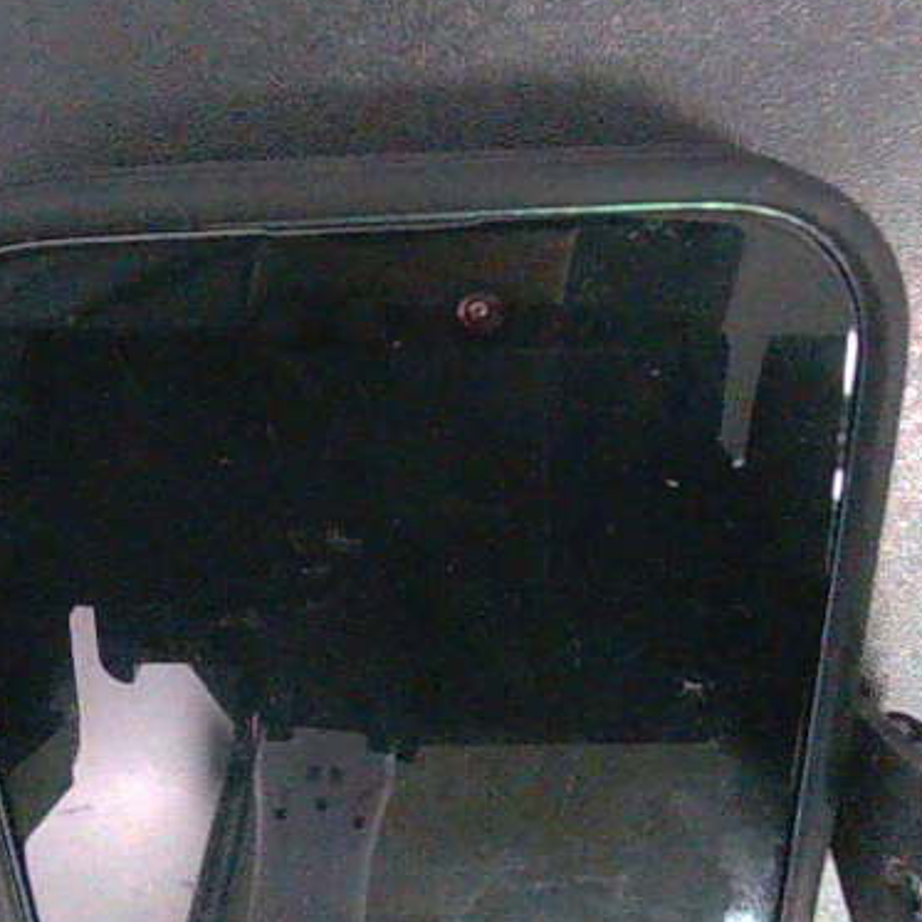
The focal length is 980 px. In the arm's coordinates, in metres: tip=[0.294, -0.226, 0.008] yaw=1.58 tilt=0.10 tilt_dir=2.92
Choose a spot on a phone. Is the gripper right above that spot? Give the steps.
Phone: pixel (389, 525)
Where the gripper would land: (393, 763)
Offset right in the image ≈ -0.001 m
Offset up in the image ≈ 0.031 m
Image right, in the arm's axes = (cos(yaw), sin(yaw)) = (cos(1.58), sin(1.58)) = (-0.009, 1.000)
Image up, in the arm's axes = (-sin(yaw), cos(yaw)) = (-1.000, -0.009)
Move = offset right × image right + offset up × image up = -0.001 × (-0.009, 1.000) + 0.031 × (-1.000, -0.009) = (-0.031, -0.001) m
New position = tip + move = (0.294, -0.226) + (-0.031, -0.001) = (0.263, -0.227) m
Distance to move = √((-0.031)² + (-0.001)²) = 0.031 m
Lined up (within 0.02 m)? 0.031 ≥ 0.02, so no
